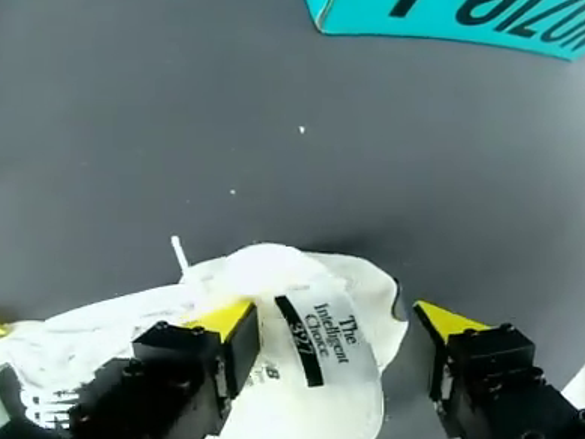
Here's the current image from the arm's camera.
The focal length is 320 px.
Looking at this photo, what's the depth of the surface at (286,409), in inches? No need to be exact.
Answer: 5
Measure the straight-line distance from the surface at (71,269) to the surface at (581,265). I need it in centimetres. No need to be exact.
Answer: 47
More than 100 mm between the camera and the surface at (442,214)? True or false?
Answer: true
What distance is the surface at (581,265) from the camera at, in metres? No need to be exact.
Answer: 0.25
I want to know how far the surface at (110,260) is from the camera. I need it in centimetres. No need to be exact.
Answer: 18
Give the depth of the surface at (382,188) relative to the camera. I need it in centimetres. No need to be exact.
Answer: 21
